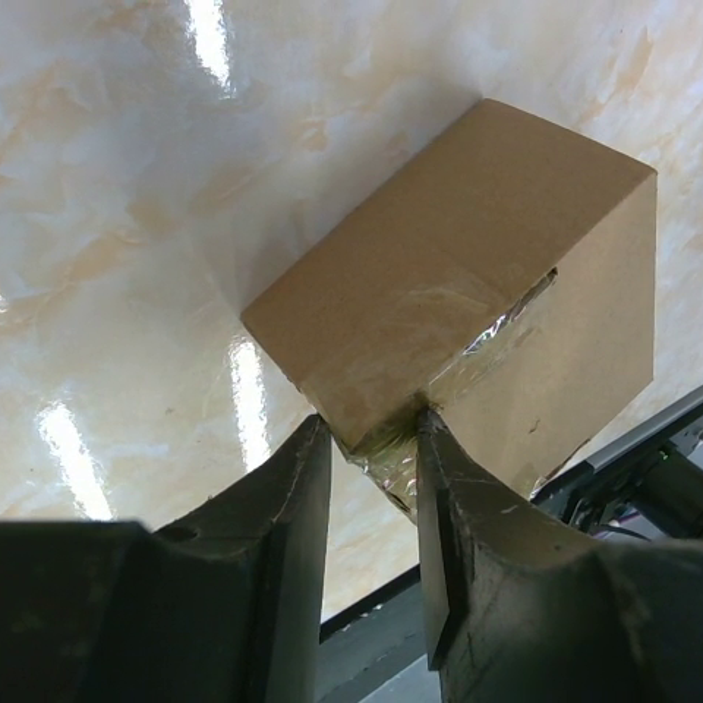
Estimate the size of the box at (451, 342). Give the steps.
Actual span ≈ 10.0 cm
Edges: (340, 441), (648, 167)
Apparent span = √((648 - 340)² + (441 - 167)²) = 412 px
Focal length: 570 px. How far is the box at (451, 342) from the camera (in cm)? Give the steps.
Depth = focal length · actual span / apparent span = 570 · 10.0 / 412 = 13.8 cm
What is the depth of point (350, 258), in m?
0.160
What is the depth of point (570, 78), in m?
0.191
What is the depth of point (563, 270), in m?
0.139
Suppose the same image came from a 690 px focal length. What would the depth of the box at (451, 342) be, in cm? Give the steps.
Depth = focal length · actual span / apparent span = 690 · 10.0 / 412 = 16.7 cm
